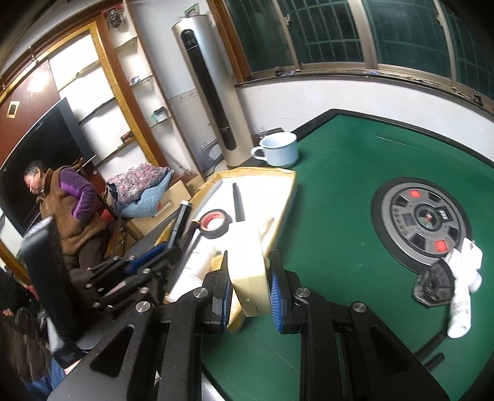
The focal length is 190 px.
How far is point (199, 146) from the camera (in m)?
1.975
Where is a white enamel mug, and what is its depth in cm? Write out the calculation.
Location: (275, 153)
Opposite edges: (251, 153), (297, 147)
Span in pixels = sqrt((297 - 251)**2 + (153 - 147)**2) = 46 px
Physical span ~ 10.5 cm
Depth = focal length * physical span / span in pixels = 190 * 10.5 / 46 = 43.4 cm
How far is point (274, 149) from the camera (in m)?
0.390
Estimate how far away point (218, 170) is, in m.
2.119
